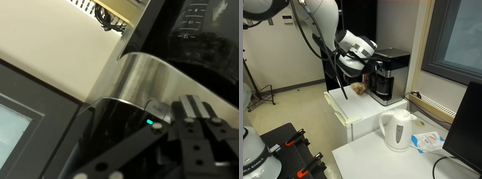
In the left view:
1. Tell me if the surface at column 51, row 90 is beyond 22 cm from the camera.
yes
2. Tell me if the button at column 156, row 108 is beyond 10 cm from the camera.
yes
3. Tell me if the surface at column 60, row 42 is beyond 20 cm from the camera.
yes
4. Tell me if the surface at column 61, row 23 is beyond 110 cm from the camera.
no
